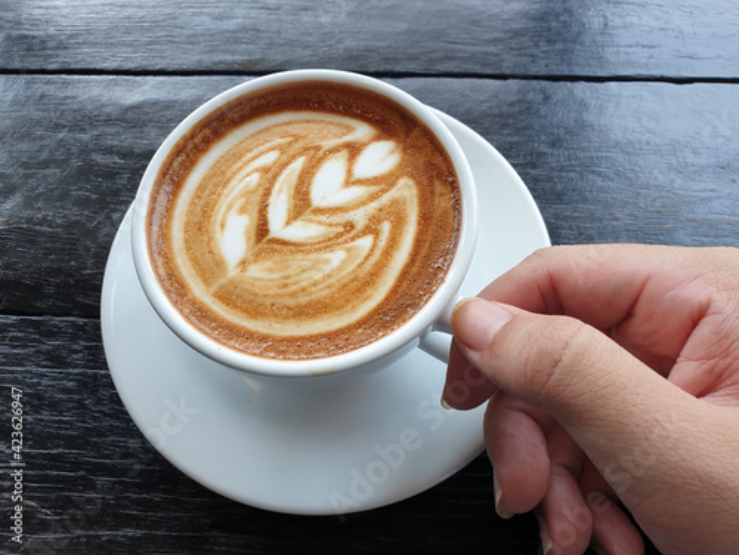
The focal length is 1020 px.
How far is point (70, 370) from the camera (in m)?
0.36
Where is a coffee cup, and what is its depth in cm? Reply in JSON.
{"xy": [306, 227], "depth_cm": 31.5}
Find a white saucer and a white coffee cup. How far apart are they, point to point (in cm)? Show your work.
White saucer: at (296, 419), depth ≈ 32.3 cm
White coffee cup: at (359, 357), depth ≈ 29.2 cm
Difference in the image plane ≈ 3.0 cm
Depth difference = 32.3 − 29.2 = 3.1 cm
Distance = √(difference in the image plane² + depth difference²) = √(3.0² + 3.1²) = 4.3 cm
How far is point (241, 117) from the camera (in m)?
0.33
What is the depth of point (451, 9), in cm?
40.0
